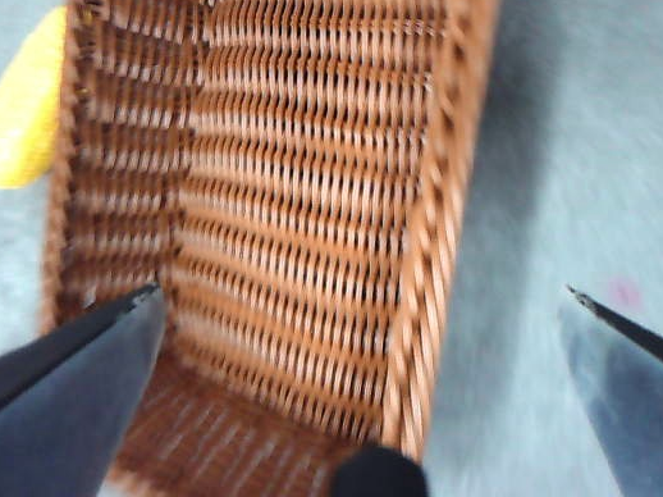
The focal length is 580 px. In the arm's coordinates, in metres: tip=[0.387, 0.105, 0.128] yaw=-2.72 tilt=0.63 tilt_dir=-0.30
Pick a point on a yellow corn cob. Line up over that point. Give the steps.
Yellow corn cob: at (8, 147)
Where the gripper would land: (371, 299)
Error right in the picture ~ -0.259 m
Error up in the picture ~ 0.051 m
Picture right, in the arm's axes = (cos(yaw), sin(yaw)) = (cos(-2.72), sin(-2.72)) = (-0.912, -0.409)
Picture up, in the arm's axes = (-sin(yaw), cos(yaw)) = (0.409, -0.912)
Move = error right * picture right + error up * picture up = -0.259 * (-0.912, -0.409) + 0.051 * (0.409, -0.912) = (0.257, 0.059) m
New position = tip + move = (0.387, 0.105) + (0.257, 0.059) = (0.644, 0.164) m
Length of the move = sqrt(0.257**2 + 0.059**2) = 0.264 m
Already lined up (within 0.02 m)? 0.264 >= 0.02, so no
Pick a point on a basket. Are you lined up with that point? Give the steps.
Basket: at (278, 42)
Where the gripper would land: (371, 299)
Error right in the picture ~ -0.097 m
Error up in the picture ~ 0.095 m
Picture right, in the arm's axes = (cos(yaw), sin(yaw)) = (cos(-2.72), sin(-2.72)) = (-0.912, -0.409)
Picture up, in the arm's axes = (-sin(yaw), cos(yaw)) = (0.409, -0.912)
Move = error right * picture right + error up * picture up = -0.097 * (-0.912, -0.409) + 0.095 * (0.409, -0.912) = (0.127, -0.047) m
New position = tip + move = (0.387, 0.105) + (0.127, -0.047) = (0.514, 0.058) m
Length of the move = sqrt(0.127**2 + (-0.047)**2) = 0.135 m
Lined up (within 0.02 m)? 0.135 >= 0.02, so no
